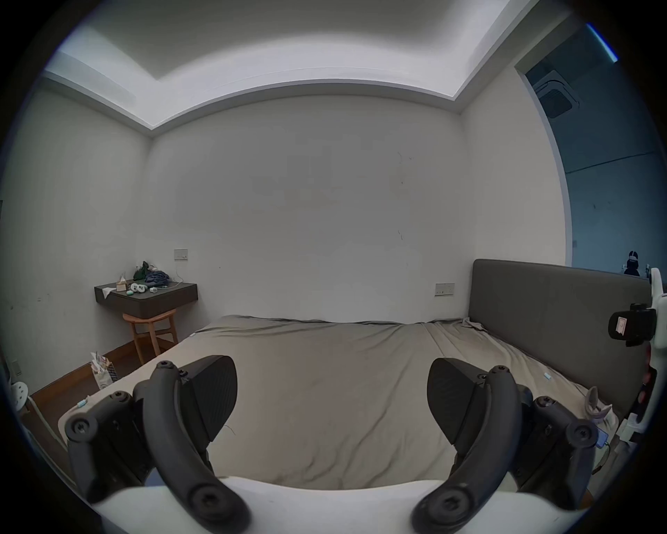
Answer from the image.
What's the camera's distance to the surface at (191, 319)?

The surface at (191, 319) sits about 146cm away.

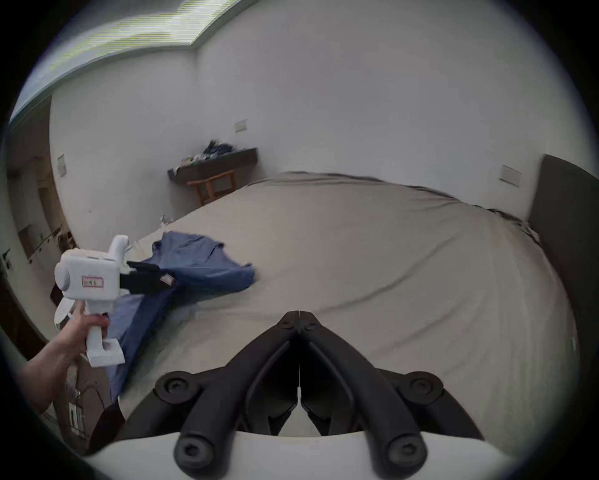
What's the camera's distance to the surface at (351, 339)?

The surface at (351, 339) sits about 28cm away.

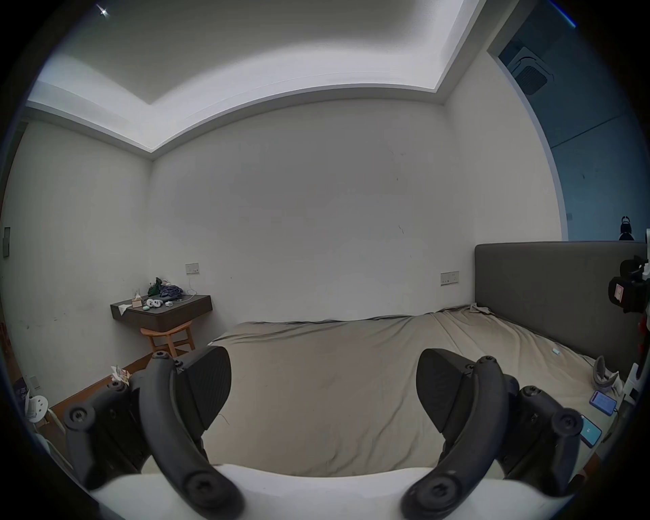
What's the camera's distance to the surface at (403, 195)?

The surface at (403, 195) sits about 133cm away.

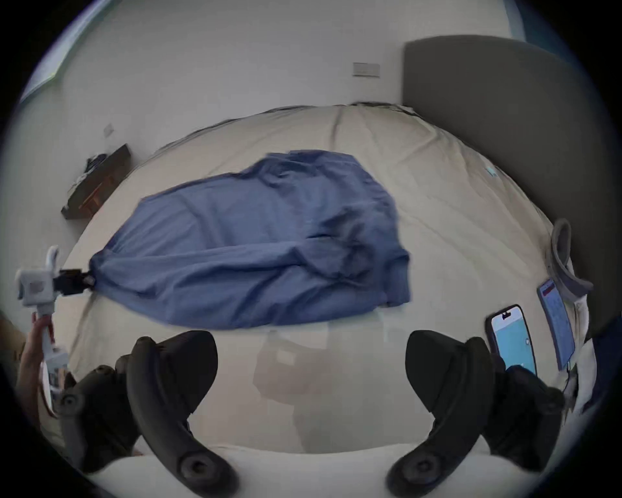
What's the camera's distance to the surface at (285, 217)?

The surface at (285, 217) sits about 28cm away.

